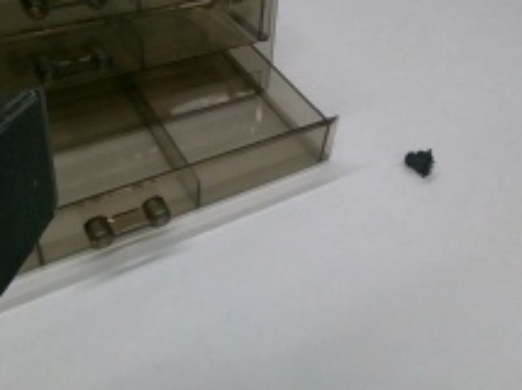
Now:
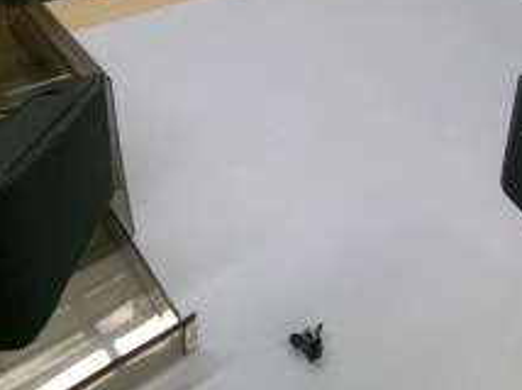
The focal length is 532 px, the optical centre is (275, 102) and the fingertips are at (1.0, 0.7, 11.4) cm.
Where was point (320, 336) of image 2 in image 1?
[431, 156]
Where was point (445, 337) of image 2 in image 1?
out of view
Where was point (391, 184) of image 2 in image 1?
[475, 78]
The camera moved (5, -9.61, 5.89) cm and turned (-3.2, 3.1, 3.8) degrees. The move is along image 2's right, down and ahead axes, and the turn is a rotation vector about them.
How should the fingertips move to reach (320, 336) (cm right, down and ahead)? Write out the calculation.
Match in image 1: (431, 156)
Lens distortion: small
With the camera's turn undone = (431, 156) rotated by (3.2, -3.1, -3.8) degrees = (402, 116)
Disparity in y = 116 - 336 = -220 px
Pixels from centre = 116 - 102 = 14 px
Depth = (focal length * move down - pixels from centre * move ahead) / disparity = (532 * (-9.61) - 14 * 5.89) / (-220) = (-5112.52 - 82.46) / (-220) = -5194.98 / (-220) = 23.6 cm
Right of the camera = (x - centre x) * depth / focal length = (320 - 275) * 23.6 / 532 = 2.0 cm
Down from the camera = (y - centre y) * depth / focal length = (336 - 102) * 23.6 / 532 = 10.4 cm
From the fingertips = (right, down, depth) - fingertips = (2.0, 10.4, 23.6) - (1.0, 0.7, 11.4) = (1.0, 9.7, 12.2) cm
Is that point where the fingertips would close? no
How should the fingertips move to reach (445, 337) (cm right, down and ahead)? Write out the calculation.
Match in image 1: out of view, so can't triangulate
Depth by eye ~ 24.8 cm
Right of the camera ~ 8.0 cm
Down from the camera ~ 11.1 cm
From the fingertips = (right, down, depth) - fingertips = (8.0, 11.1, 24.8) - (1.0, 0.7, 11.4) = (7.0, 10.4, 13.4) cm
Is that point where the fingertips would close? no
